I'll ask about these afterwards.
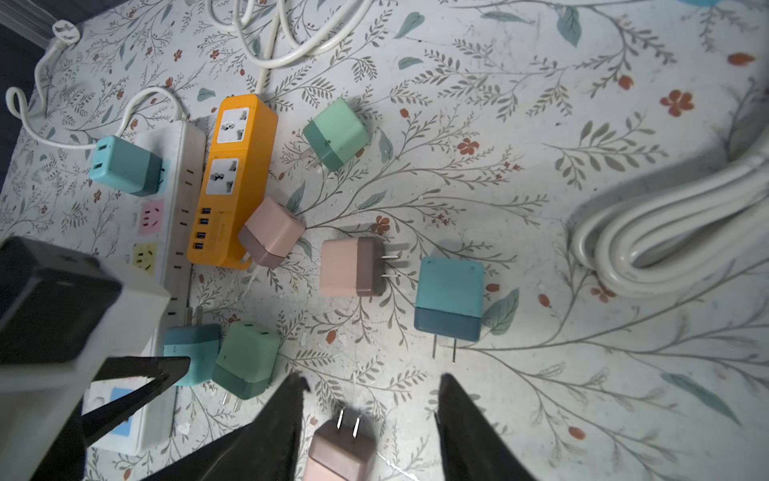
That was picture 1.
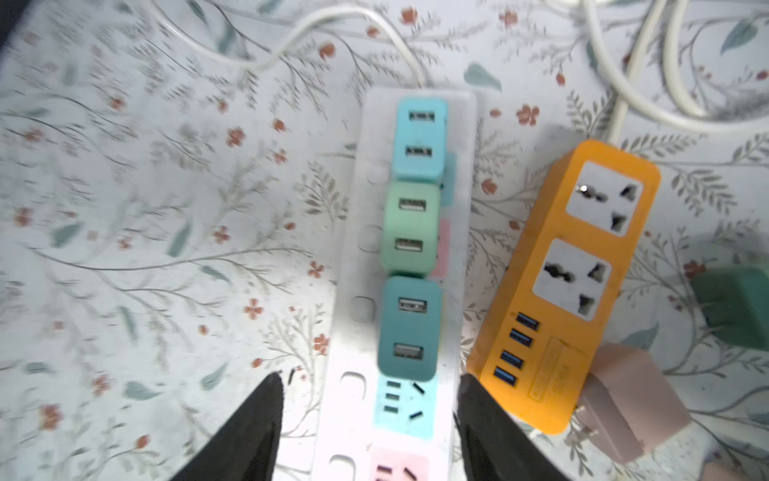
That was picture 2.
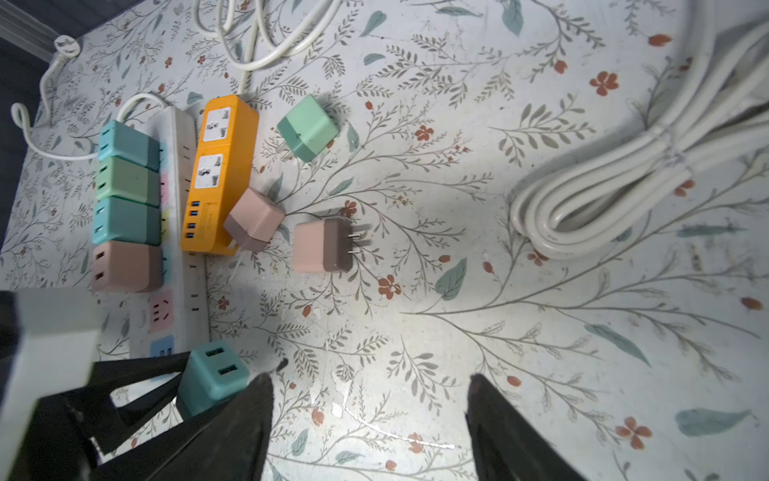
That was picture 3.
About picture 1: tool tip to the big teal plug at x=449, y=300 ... 9.2cm.
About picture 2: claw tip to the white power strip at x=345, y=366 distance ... 7.2cm.
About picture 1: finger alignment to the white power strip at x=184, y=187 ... 20.1cm left, 0.4cm up.
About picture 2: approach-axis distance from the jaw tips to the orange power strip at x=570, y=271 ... 6.9cm.
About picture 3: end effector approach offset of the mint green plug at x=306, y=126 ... 20.3cm.
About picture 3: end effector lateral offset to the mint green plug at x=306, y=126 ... 6.3cm left.
